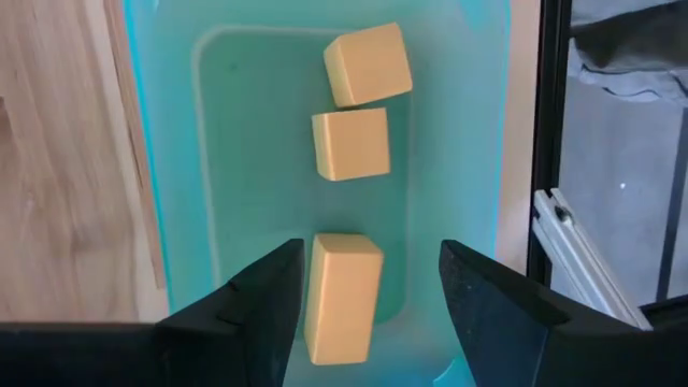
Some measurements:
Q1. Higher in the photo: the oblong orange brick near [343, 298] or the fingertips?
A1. The fingertips.

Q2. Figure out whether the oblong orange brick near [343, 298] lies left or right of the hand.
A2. Left.

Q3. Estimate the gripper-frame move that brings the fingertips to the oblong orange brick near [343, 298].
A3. 1.2 centimetres to the left, 4.5 centimetres down, 4.1 centimetres forward.

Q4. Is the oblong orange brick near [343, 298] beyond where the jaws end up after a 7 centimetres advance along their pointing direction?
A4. No.

